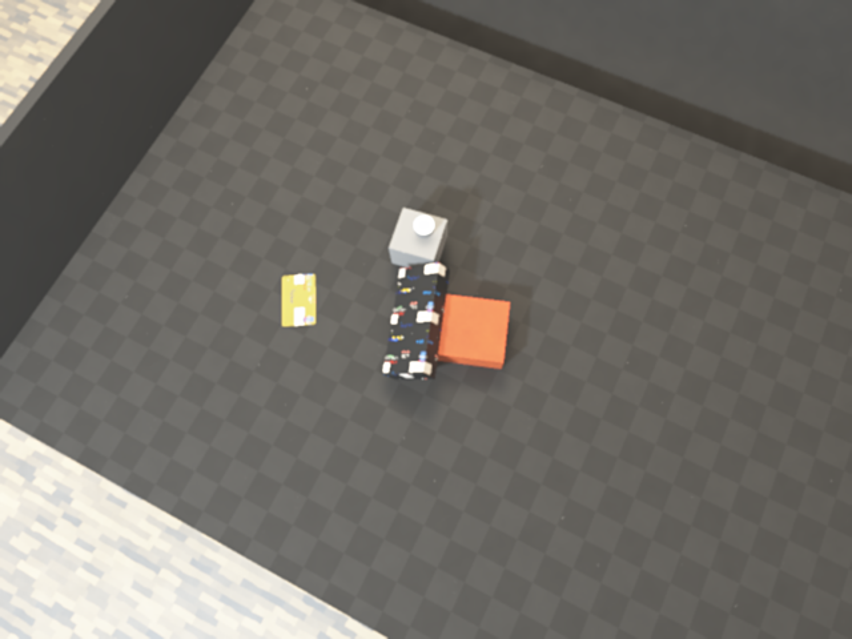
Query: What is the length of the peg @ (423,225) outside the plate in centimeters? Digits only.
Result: 1.5
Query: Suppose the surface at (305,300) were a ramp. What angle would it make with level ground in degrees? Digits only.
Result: 0
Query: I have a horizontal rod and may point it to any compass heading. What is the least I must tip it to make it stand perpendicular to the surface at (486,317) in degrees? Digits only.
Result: 90
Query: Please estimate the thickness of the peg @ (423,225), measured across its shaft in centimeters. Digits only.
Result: 3.1
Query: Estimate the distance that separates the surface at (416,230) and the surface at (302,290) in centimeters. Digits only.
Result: 21.4
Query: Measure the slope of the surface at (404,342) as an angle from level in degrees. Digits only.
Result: 35
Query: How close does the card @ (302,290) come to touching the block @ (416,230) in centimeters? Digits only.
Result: 12.8
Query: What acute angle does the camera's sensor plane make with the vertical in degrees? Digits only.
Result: 73
